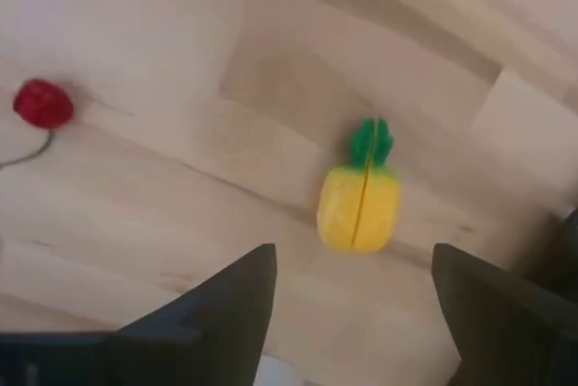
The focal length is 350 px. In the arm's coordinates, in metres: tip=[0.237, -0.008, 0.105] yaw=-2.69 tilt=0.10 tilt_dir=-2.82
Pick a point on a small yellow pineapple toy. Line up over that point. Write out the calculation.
Small yellow pineapple toy: pixel (362, 191)
Going straight down, the gripper lands at: (323, 154)
Error right in the picture ≈ 0.018 m
Error up in the picture ≈ -0.013 m
Picture right, in the arm's axes = (cos(yaw), sin(yaw)) = (cos(-2.69), sin(-2.69)) = (-0.900, -0.436)
Picture up, in the arm's axes = (-sin(yaw), cos(yaw)) = (0.436, -0.900)
Move = error right × picture right + error up × picture up = 0.018 × (-0.900, -0.436) + (-0.013) × (0.436, -0.900) = (-0.022, 0.004) m
New position = tip + move = (0.237, -0.008) + (-0.022, 0.004) = (0.215, -0.004) m
Distance to move = √((-0.022)² + 0.004²) = 0.022 m
Lined up already (within 0.02 m)? 0.022 ≥ 0.02, so no
